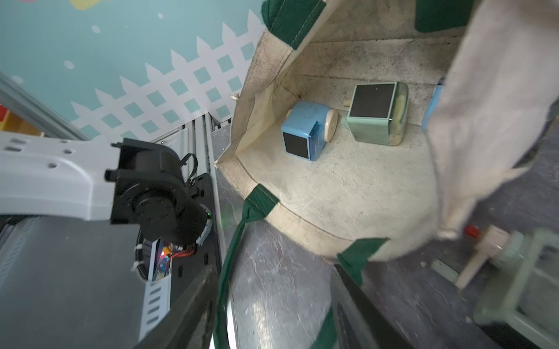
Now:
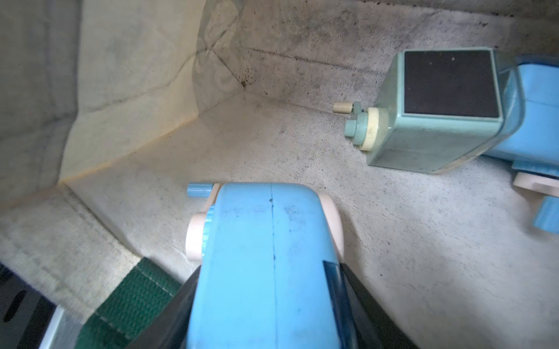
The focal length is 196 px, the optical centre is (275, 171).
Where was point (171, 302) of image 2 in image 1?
on the gripper
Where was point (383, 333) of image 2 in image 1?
on the gripper
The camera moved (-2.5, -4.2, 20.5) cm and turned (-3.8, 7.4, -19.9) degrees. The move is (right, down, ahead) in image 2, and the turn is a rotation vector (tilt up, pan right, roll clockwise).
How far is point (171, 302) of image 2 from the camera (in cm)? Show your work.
Same point in image 1: it moves with the camera, so can't triangulate
Depth ~ 7.6 cm
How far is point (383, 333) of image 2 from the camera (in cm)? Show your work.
Same point in image 1: it moves with the camera, so can't triangulate
Depth ~ 6.5 cm
